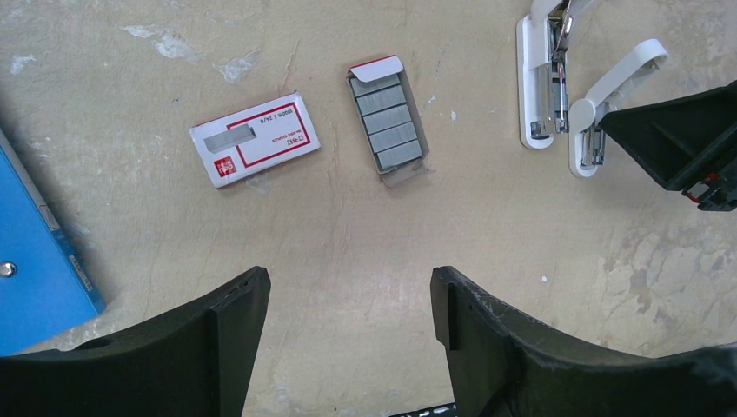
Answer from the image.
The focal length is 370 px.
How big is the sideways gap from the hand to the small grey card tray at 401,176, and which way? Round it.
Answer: Right 3 cm.
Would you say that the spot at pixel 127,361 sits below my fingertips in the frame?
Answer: Yes.
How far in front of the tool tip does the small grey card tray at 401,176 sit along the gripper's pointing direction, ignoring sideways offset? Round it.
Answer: ~12 cm.
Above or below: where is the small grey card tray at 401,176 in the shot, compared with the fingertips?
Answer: Above.
